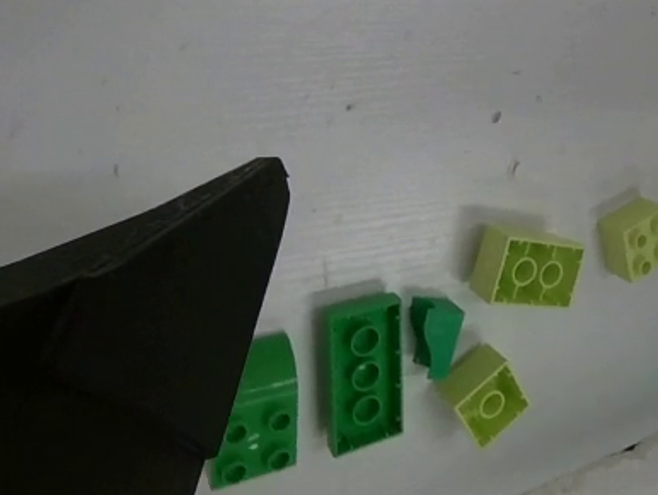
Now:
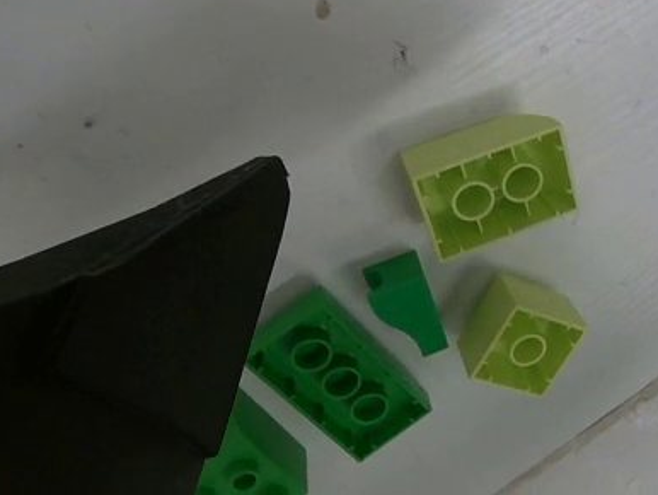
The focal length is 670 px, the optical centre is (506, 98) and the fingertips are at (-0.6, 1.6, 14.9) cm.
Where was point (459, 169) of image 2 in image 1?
[527, 244]
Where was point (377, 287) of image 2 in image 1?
[433, 307]
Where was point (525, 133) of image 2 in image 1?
[565, 242]
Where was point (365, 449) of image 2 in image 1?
[344, 448]
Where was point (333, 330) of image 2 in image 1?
[382, 329]
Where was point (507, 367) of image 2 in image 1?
[475, 413]
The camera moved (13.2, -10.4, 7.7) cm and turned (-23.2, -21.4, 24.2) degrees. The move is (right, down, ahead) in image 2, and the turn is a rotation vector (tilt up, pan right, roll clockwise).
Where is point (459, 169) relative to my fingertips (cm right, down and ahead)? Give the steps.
Same point in image 1: (527, 244)
Lens distortion: small
Without the rotation = (527, 244) rotated by (23.2, 21.4, -24.2) degrees = (794, -107)
Disparity in x = 794 - 459 = 335 px
Pixels from centre = 794 - 506 = 288 px
Depth = (focal length * move right - pixels from centre * move ahead) / disparity = (670 * 13.2 - 288 * 7.7) / 335 = (8844 - 2217.6) / 335 = 6626.4 / 335 = 19.8 cm
Right of the camera = (x - centre x) * depth / focal length = (459 - 506) * 19.8 / 670 = -1.4 cm
Down from the camera = (y - centre y) * depth / focal length = (169 - 98) * 19.8 / 670 = 2.1 cm
Offset = (right, down, depth) - fingertips = (-1.4, 2.1, 19.8) - (-0.6, 1.6, 14.9) = (-0.8, 0.5, 4.9) cm
Would the fingertips close on that exact spot? no
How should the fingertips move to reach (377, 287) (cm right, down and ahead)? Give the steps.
Same point in image 1: (433, 307)
Lens distortion: small
Without the rotation = (433, 307) rotated by (23.2, 21.4, -24.2) degrees = (718, -6)
Disparity in x = 718 - 377 = 341 px
Pixels from centre = 718 - 506 = 212 px
Depth = (focal length * move right - pixels from centre * move ahead) / disparity = (670 * 13.2 - 212 * 7.7) / 341 = (8844 - 1632.4) / 341 = 7211.6 / 341 = 21.1 cm
Right of the camera = (x - centre x) * depth / focal length = (377 - 506) * 21.1 / 670 = -4.1 cm
Down from the camera = (y - centre y) * depth / focal length = (287 - 98) * 21.1 / 670 = 6.0 cm
Offset = (right, down, depth) - fingertips = (-4.1, 6.0, 21.1) - (-0.6, 1.6, 14.9) = (-3.5, 4.4, 6.2) cm
Would the fingertips close on that exact spot? no
